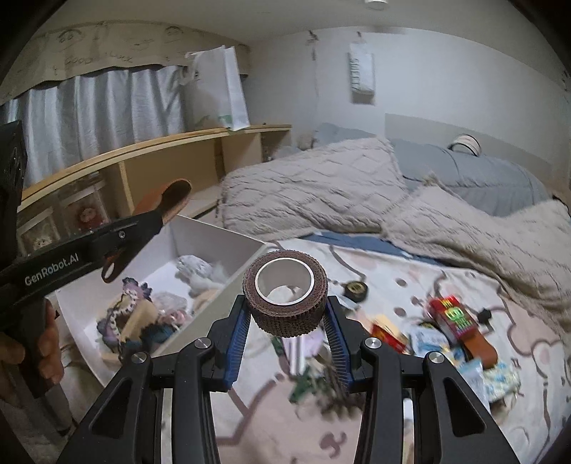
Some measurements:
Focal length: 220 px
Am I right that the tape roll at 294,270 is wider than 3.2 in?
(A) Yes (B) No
(B) No
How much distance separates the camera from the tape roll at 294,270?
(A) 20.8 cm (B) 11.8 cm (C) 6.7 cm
(B) 11.8 cm
